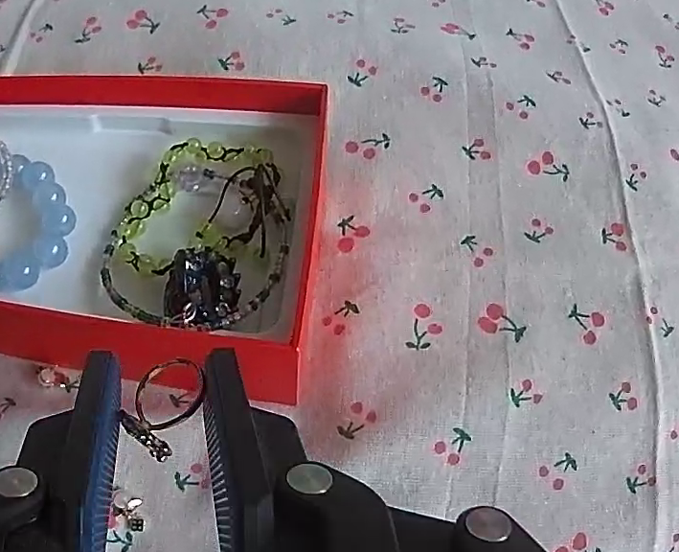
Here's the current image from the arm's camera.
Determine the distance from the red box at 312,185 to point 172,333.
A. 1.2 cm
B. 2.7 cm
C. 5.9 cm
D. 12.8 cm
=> C. 5.9 cm
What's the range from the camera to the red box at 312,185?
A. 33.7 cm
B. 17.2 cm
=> B. 17.2 cm
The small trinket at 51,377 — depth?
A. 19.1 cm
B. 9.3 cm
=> A. 19.1 cm
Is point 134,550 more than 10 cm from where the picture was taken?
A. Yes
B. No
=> A. Yes
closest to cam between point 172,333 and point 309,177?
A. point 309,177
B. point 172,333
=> B. point 172,333
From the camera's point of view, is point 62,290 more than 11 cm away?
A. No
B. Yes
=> B. Yes
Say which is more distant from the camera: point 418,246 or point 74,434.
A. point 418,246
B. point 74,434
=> A. point 418,246
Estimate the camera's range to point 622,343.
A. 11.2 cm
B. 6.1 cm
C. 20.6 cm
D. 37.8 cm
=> C. 20.6 cm
